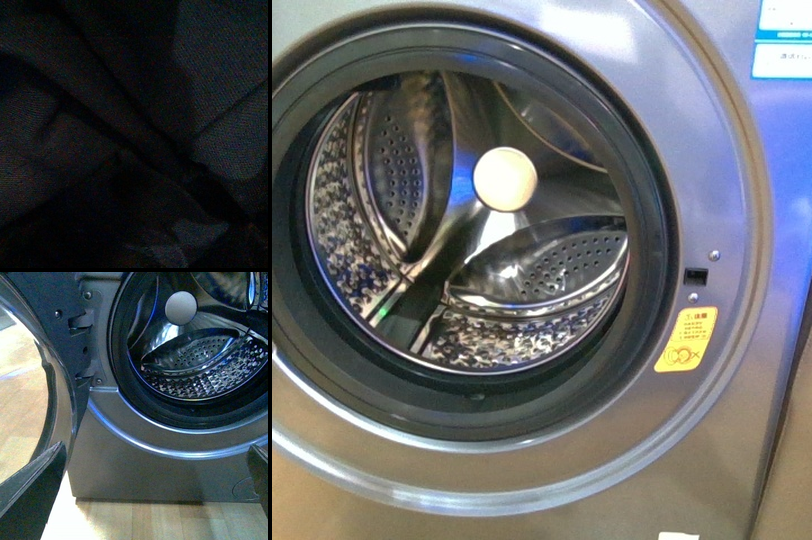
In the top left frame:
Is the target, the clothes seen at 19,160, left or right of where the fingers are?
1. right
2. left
2
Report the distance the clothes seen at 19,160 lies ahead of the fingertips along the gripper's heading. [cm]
0.6 cm
